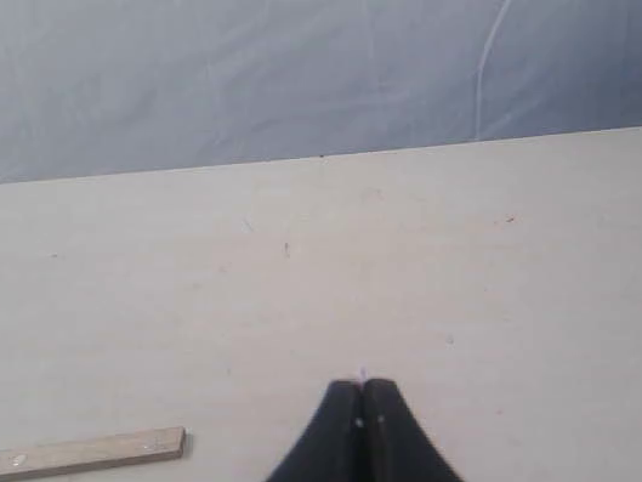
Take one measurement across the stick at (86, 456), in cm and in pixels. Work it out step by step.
Physical size ≈ 2.0 cm
Endpoints: (84, 439), (88, 471)
Apparent size = √((88 - 84)² + (471 - 439)²) = 32 px
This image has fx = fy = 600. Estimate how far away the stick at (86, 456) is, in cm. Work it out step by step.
Depth = focal length · physical size / apparent size = 600 · 2.0 / 32 = 37.5 cm
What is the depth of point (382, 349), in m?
0.412
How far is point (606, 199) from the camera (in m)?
0.562
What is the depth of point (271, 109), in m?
0.823
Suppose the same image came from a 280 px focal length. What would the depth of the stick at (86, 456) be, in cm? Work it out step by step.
Depth = focal length · physical size / apparent size = 280 · 2.0 / 32 = 17.5 cm
